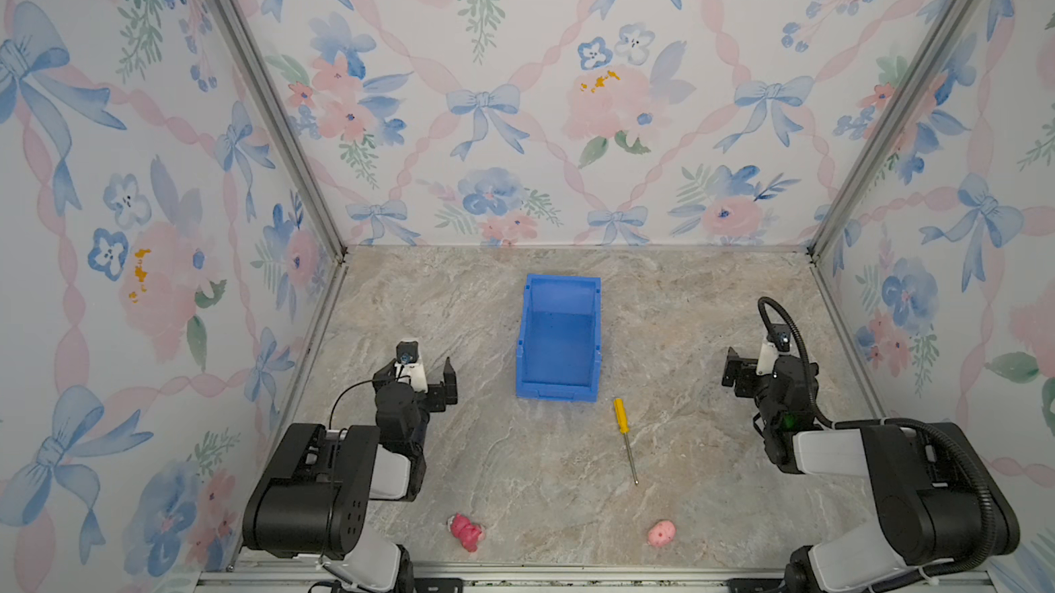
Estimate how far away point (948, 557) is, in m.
0.462
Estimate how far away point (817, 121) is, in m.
1.000
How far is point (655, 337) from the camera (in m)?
1.067
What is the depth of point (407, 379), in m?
0.796
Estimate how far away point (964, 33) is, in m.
0.827
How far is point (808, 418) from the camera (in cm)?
74.0
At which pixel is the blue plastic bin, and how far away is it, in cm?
(561, 337), 107.2 cm
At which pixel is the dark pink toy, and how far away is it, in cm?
(470, 534), 79.0 cm
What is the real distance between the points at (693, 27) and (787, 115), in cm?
27.5
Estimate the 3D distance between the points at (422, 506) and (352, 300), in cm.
50.6
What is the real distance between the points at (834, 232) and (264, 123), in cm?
124.2
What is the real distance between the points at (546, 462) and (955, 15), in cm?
100.4
